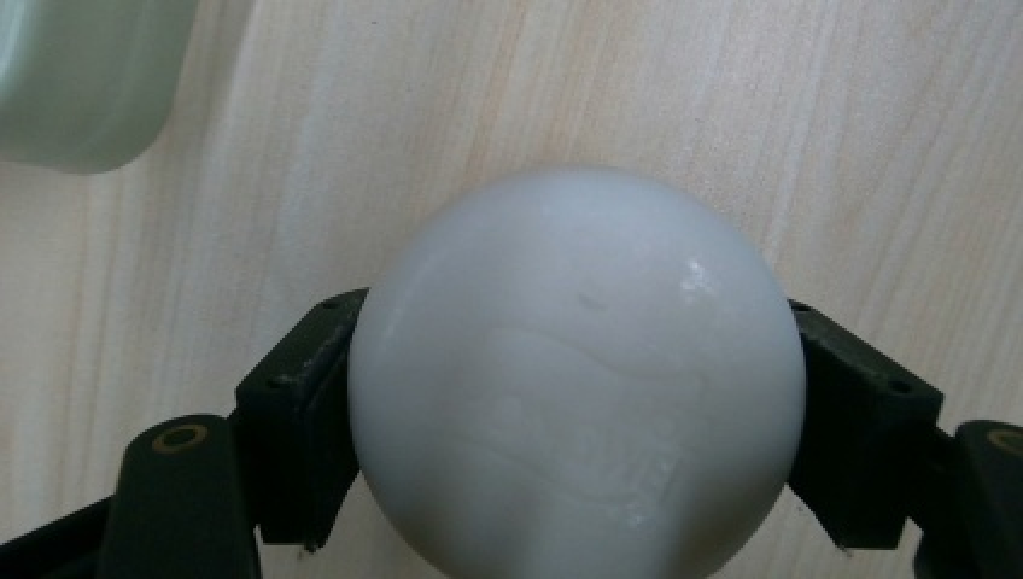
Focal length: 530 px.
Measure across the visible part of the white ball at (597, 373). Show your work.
True size ~ 6.1 cm
Edges: (351, 373), (802, 373)
Apparent size = 802 - 351 = 451 px
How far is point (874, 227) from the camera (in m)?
0.113
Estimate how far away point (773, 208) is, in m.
0.112
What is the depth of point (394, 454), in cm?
7.0
